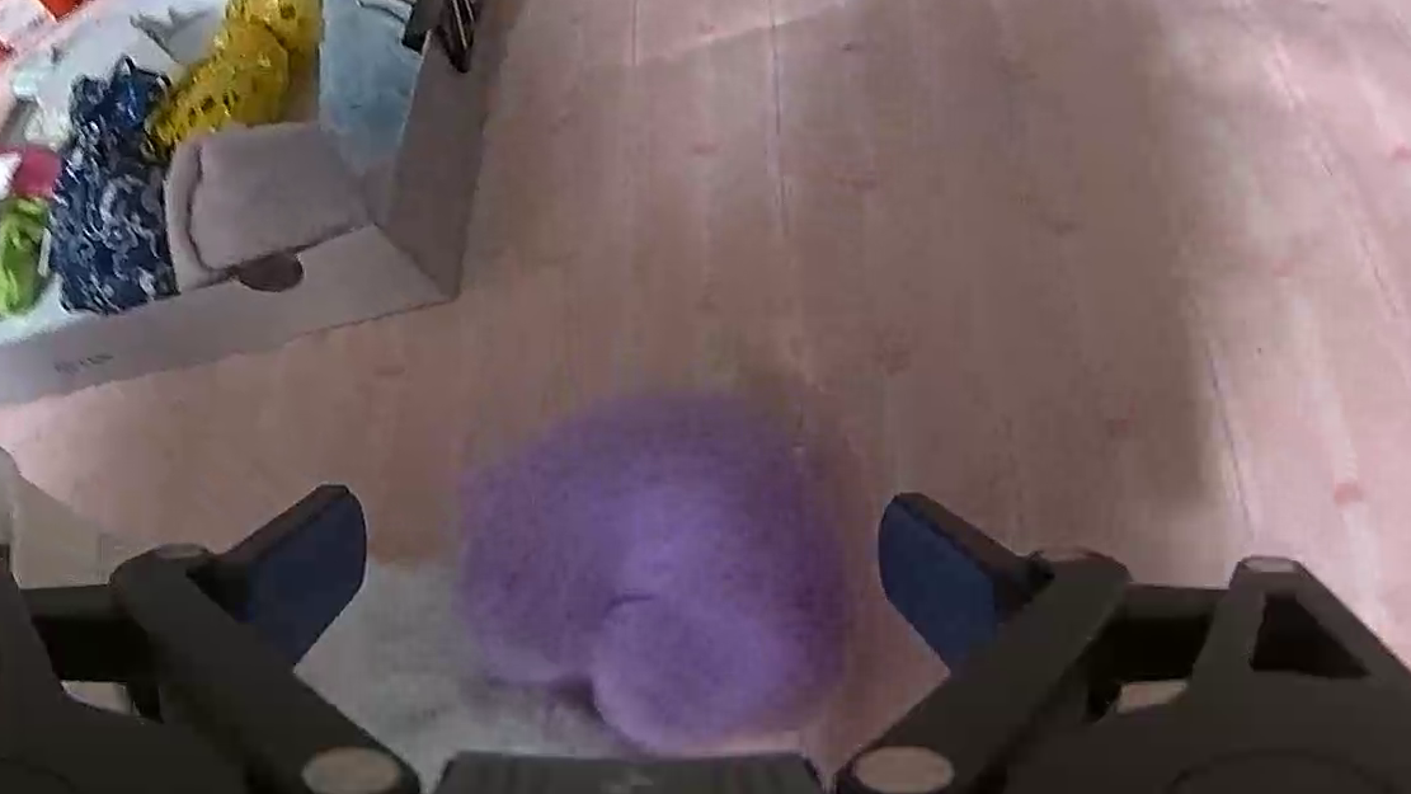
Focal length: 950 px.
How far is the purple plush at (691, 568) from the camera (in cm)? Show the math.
Real size ~ 5.4 cm
Opposite edges: (467, 623), (831, 535)
Size in the image = sqrt((831 - 467)**2 + (623 - 535)**2) = 374 px
Depth = focal length * real size / size in the image = 950 * 5.4 / 374 = 13.7 cm
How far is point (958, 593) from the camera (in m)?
0.098
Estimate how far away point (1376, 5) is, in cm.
18.3
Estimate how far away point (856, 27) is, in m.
0.252
